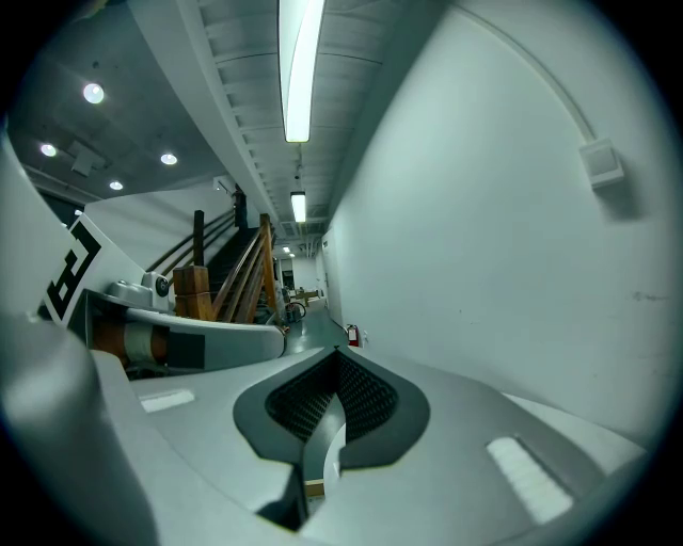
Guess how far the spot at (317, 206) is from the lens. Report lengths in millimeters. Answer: 3205 mm
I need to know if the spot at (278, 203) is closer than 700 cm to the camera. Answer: Yep
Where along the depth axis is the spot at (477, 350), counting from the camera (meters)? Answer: 0.443 m
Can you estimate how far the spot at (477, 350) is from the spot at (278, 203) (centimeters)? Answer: 326.4 cm
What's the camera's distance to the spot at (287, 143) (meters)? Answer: 1.419 m
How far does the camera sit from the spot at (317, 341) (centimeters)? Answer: 258.9 cm
